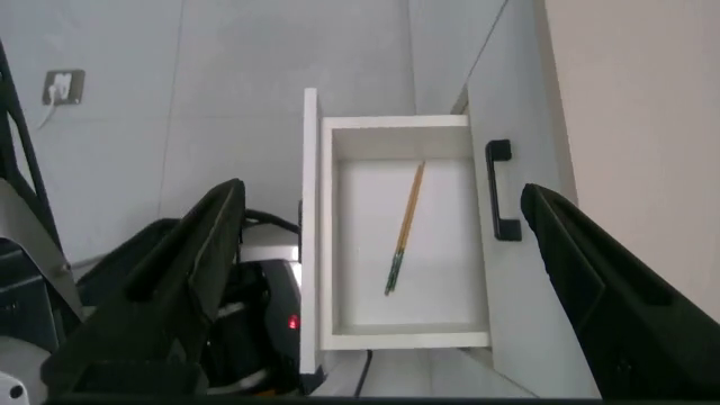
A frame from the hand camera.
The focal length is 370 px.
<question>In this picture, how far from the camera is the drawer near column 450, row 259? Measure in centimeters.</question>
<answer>It's roughly 63.1 cm from the lens.</answer>
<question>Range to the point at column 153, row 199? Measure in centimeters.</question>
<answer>About 107.2 cm.</answer>
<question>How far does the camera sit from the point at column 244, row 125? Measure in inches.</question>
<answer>Around 43.1 in.</answer>
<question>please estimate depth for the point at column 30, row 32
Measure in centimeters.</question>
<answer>The point at column 30, row 32 sits about 124.2 cm away.</answer>
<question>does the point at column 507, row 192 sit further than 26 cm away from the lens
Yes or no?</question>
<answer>yes</answer>
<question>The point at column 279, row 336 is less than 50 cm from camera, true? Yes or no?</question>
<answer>no</answer>
